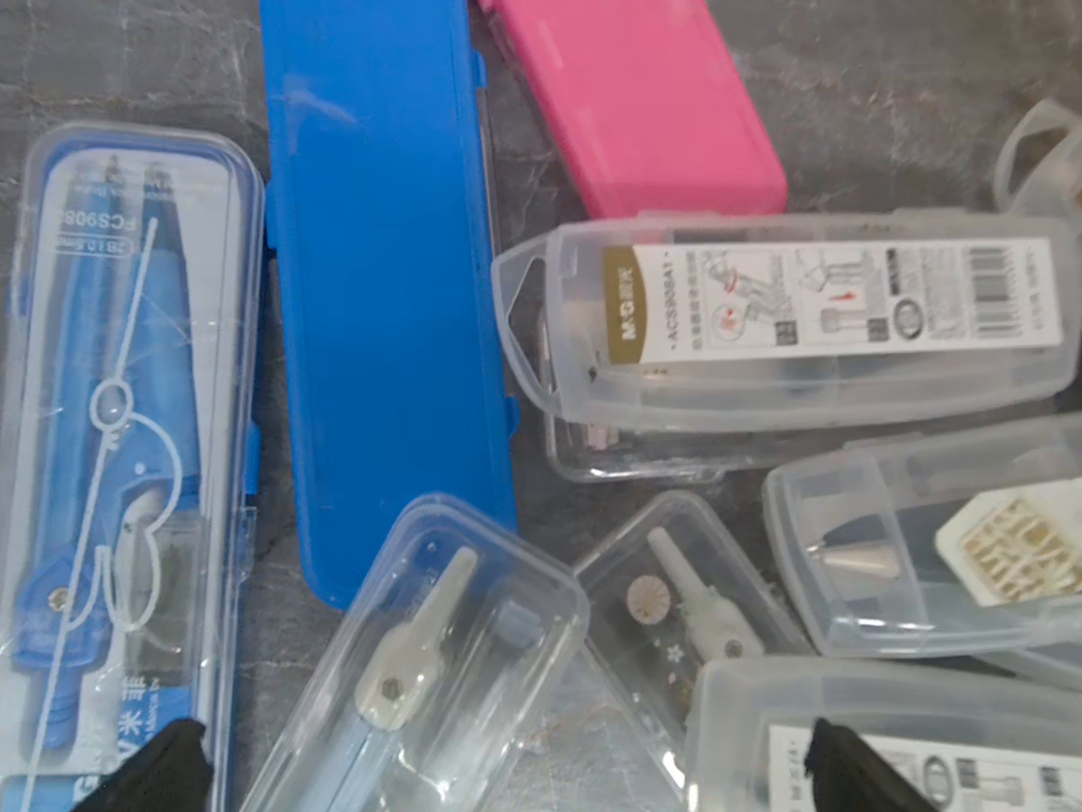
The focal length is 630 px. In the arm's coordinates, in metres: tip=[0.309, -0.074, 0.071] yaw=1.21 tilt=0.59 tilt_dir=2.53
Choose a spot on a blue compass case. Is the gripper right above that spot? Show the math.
Blue compass case: at (118, 472)
Spot straight below the gripper: (479, 667)
Error right in the picture ≈ -0.078 m
Error up in the picture ≈ 0.039 m
Picture right, in the arm's axes = (cos(yaw), sin(yaw)) = (cos(1.21), sin(1.21)) = (0.353, 0.936)
Picture up, in the arm's axes = (-sin(yaw), cos(yaw)) = (-0.936, 0.353)
Move = error right * picture right + error up * picture up = -0.078 * (0.353, 0.936) + 0.039 * (-0.936, 0.353) = (-0.064, -0.059) m
Goal = tip + move = (0.309, -0.074) + (-0.064, -0.059) = (0.245, -0.133) m
Length of the move = sqrt((-0.064)^2 + (-0.059)^2) = 0.087 m
Lined up (within 0.02 m)? 0.087 >= 0.02, so no
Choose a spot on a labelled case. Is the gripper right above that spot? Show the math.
Labelled case: at (822, 316)
Spot straight below the gripper: (479, 667)
Error right in the picture ≈ 0.070 m
Error up in the picture ≈ 0.068 m
Picture right, in the arm's axes = (cos(yaw), sin(yaw)) = (cos(1.21), sin(1.21)) = (0.353, 0.936)
Picture up, in the arm's axes = (-sin(yaw), cos(yaw)) = (-0.936, 0.353)
Move = error right * picture right + error up * picture up = 0.070 * (0.353, 0.936) + 0.068 * (-0.936, 0.353) = (-0.039, 0.090) m
Goal = tip + move = (0.309, -0.074) + (-0.039, 0.090) = (0.270, 0.016) m
Length of the move = sqrt((-0.039)^2 + 0.090^2) = 0.098 m
Lined up (within 0.02 m)? 0.098 >= 0.02, so no
